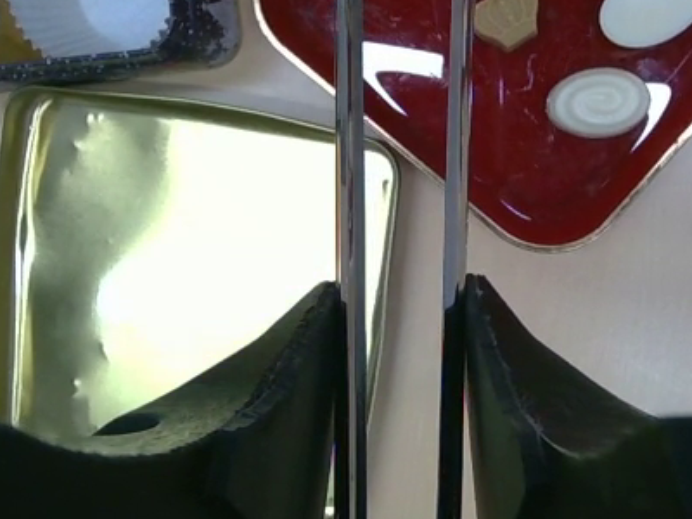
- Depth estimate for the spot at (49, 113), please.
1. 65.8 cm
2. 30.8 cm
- 2.
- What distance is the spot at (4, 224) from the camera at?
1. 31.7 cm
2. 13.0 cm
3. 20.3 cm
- 1.
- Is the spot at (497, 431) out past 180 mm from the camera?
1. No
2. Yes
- 1.
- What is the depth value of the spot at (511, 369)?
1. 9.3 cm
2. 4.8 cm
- 1.
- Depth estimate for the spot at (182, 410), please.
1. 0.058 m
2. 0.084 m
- 2.
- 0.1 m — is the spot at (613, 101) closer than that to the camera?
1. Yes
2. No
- 2.
